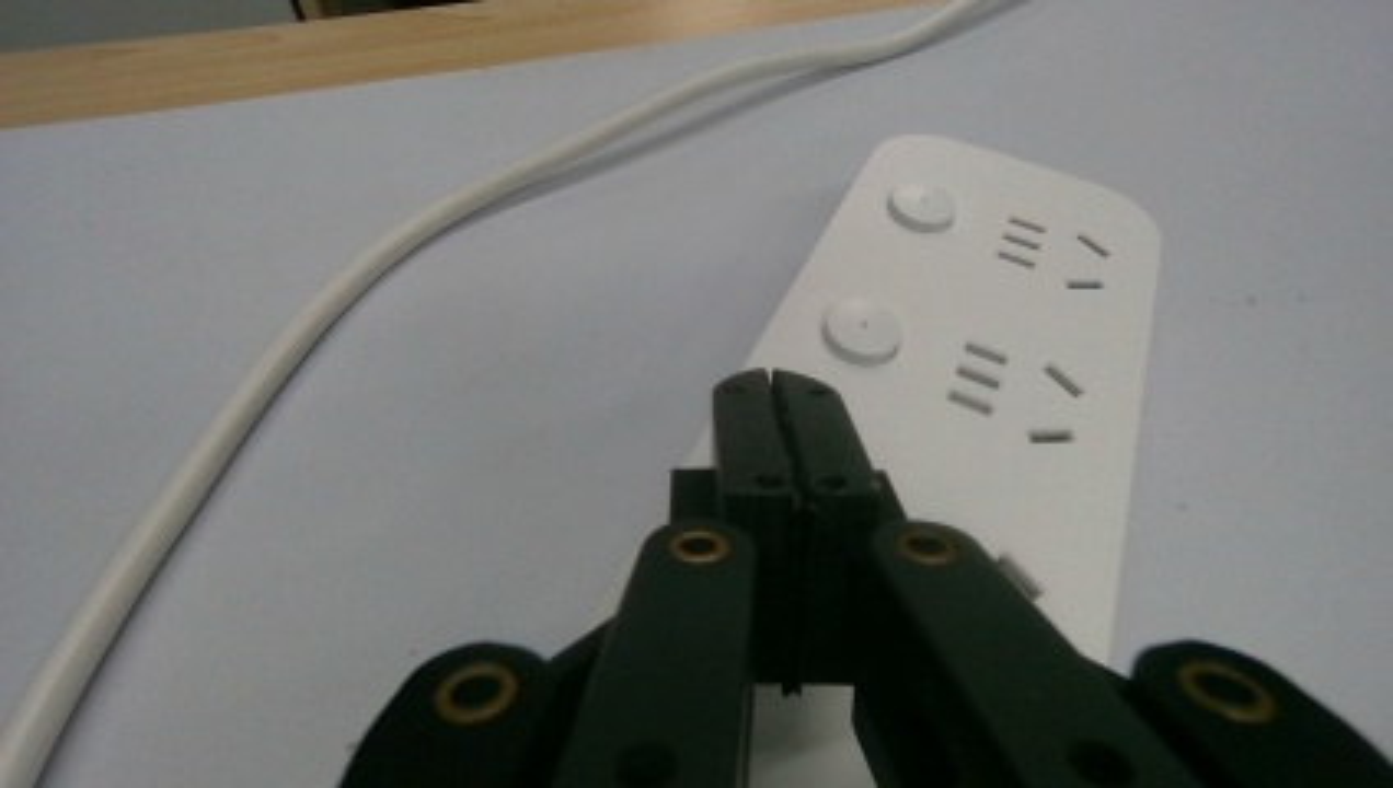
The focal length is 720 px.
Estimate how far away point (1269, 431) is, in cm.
16.5
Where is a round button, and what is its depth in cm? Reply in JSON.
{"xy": [859, 326], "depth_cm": 13.2}
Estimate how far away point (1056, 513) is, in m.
0.112
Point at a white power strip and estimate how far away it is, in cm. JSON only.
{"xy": [964, 313], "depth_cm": 13.8}
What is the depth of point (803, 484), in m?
0.080
